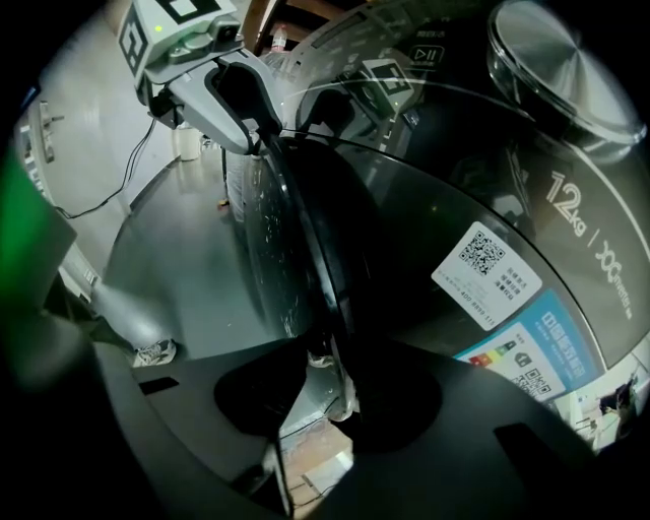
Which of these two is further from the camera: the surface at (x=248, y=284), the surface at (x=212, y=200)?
The surface at (x=212, y=200).
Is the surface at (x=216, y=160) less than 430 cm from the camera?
Yes.
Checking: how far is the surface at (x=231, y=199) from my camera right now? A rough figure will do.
About 84 cm.
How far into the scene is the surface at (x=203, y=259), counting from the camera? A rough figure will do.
About 81 cm.
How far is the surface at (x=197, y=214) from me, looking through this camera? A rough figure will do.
About 109 cm.
